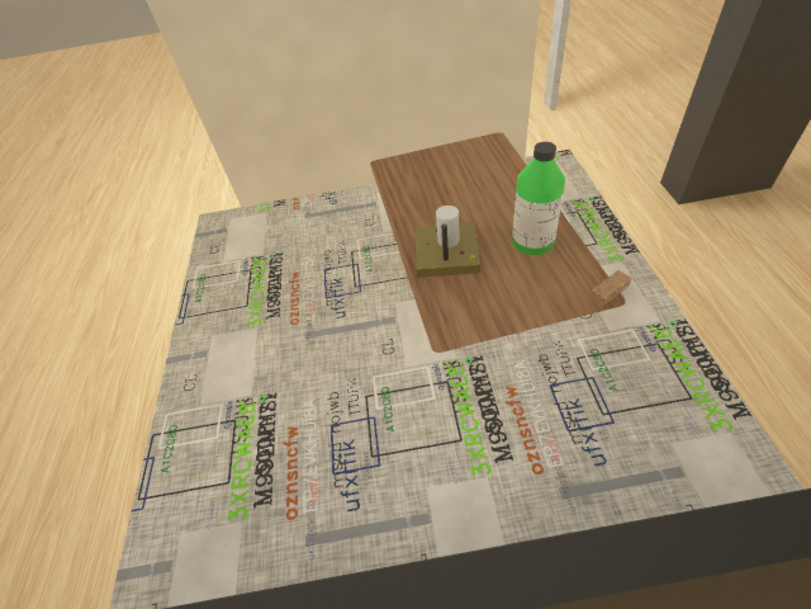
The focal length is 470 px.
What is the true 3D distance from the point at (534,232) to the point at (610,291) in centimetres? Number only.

14.3

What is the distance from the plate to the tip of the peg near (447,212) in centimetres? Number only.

5.9

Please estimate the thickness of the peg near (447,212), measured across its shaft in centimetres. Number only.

3.6

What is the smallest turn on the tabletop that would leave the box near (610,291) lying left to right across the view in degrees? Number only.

37

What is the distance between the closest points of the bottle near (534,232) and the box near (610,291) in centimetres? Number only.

10.7

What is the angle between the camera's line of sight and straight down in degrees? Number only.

41

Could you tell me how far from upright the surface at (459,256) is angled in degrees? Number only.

89

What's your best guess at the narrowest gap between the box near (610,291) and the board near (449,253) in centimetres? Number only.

16.8

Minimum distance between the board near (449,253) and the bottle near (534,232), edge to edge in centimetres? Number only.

6.0

